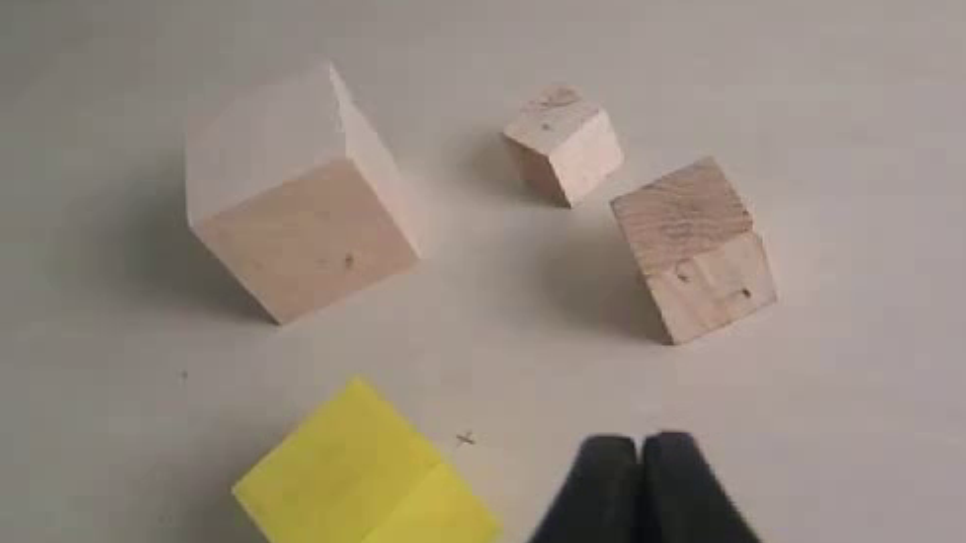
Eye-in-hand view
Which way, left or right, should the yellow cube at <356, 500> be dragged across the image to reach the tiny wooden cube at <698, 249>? right
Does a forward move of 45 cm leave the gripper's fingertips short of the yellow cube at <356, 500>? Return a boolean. False
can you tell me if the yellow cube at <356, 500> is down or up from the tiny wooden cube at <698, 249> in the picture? down
